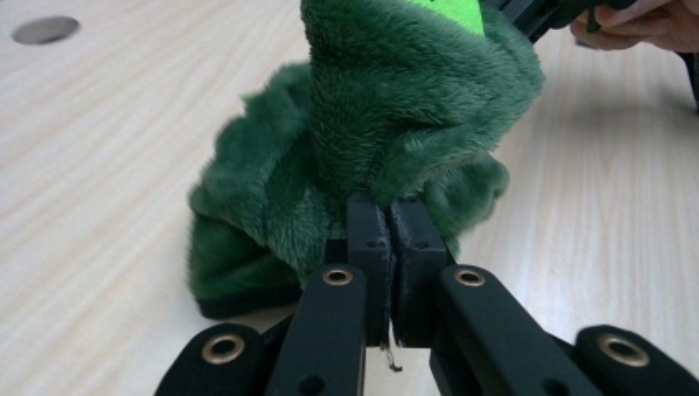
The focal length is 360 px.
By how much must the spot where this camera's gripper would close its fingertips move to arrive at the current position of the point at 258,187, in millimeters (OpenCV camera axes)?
(-42, -11, 12)

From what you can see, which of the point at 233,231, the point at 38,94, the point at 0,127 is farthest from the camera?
the point at 38,94

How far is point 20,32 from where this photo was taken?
30.2cm

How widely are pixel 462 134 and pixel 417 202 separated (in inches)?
0.87

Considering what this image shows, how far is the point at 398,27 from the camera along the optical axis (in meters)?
0.087

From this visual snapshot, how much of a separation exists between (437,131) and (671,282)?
7.14 inches

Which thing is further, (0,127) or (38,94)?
(38,94)

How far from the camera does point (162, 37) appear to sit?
307 millimetres

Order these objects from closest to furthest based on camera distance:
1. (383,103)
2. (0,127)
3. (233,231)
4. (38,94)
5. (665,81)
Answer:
(383,103), (233,231), (0,127), (38,94), (665,81)

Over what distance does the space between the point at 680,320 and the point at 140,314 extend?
255 mm

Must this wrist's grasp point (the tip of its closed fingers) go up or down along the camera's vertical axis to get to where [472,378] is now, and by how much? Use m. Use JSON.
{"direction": "down", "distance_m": 0.025}

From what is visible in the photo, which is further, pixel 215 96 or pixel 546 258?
pixel 215 96

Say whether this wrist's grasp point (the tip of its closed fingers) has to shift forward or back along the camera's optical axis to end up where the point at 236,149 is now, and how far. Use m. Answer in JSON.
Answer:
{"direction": "forward", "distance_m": 0.026}

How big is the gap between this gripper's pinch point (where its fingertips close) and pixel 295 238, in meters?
0.027

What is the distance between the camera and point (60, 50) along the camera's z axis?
28.8cm

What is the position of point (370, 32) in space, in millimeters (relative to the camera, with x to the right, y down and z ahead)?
(5, -41, 88)

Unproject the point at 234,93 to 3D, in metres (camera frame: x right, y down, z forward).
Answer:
(-0.085, -0.077, 0.263)

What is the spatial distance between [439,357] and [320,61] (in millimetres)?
78

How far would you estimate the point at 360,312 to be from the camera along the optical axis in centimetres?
6.2

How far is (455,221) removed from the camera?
5.35 inches

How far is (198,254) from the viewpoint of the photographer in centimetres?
15.0

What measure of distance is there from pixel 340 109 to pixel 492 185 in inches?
3.02

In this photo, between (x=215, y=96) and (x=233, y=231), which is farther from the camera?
(x=215, y=96)

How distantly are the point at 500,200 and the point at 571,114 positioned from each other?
0.114 m

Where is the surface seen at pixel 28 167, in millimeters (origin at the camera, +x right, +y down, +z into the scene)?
(-191, -18, 211)

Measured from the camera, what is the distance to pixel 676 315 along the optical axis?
0.174 meters

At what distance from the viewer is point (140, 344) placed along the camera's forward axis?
154 mm
